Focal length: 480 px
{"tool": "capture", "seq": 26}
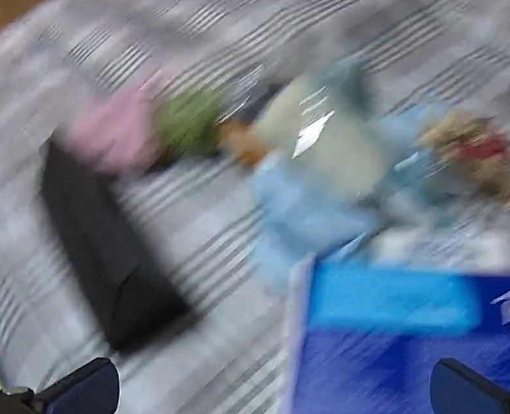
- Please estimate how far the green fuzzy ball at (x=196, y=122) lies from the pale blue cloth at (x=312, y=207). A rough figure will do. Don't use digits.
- fourteen centimetres
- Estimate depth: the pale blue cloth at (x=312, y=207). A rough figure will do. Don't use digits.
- twenty-eight centimetres
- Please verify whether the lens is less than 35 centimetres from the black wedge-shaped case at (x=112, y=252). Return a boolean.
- true
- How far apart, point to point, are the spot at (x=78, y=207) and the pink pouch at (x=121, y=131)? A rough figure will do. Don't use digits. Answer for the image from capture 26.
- ten centimetres
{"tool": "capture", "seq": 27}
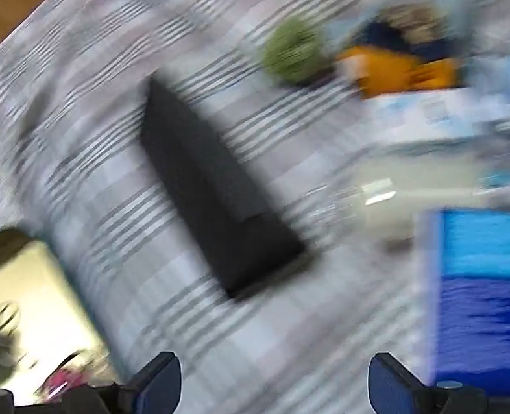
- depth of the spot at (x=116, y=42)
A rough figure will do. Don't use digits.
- forty-eight centimetres
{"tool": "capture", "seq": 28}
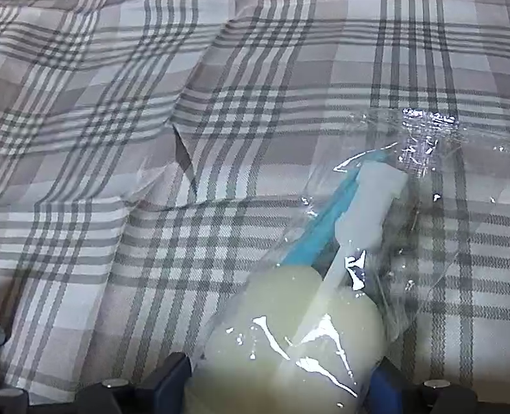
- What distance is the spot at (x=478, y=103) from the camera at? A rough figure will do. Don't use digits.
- twenty-three centimetres
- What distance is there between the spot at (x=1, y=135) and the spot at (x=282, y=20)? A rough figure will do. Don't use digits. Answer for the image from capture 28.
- twenty-three centimetres
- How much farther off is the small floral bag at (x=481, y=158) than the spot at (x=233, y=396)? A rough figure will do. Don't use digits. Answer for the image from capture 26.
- five centimetres
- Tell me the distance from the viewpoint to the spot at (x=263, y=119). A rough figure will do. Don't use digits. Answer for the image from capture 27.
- thirty-eight centimetres
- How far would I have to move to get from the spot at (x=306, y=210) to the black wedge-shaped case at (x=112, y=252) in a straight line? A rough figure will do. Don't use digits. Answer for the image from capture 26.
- eleven centimetres
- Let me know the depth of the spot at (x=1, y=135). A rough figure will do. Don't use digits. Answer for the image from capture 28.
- thirty-three centimetres
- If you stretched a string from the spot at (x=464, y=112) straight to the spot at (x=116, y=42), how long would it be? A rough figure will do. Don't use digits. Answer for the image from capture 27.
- thirty-six centimetres
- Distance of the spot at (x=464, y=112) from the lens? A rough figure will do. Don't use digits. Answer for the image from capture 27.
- thirty centimetres
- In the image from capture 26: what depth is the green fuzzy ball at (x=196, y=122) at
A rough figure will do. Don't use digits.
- thirty-seven centimetres
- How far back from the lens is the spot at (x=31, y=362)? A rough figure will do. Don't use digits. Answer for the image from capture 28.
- twenty centimetres
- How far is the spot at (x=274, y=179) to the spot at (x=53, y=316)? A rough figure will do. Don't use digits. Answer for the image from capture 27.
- twenty-two centimetres
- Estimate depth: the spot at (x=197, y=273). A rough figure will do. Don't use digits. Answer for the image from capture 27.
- thirty-one centimetres
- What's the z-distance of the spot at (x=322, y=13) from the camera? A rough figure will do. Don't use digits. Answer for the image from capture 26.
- fifty-two centimetres
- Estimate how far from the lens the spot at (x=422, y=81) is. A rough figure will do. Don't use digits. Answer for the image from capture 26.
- forty-six centimetres
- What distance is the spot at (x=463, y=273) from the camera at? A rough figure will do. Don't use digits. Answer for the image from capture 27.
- twenty centimetres
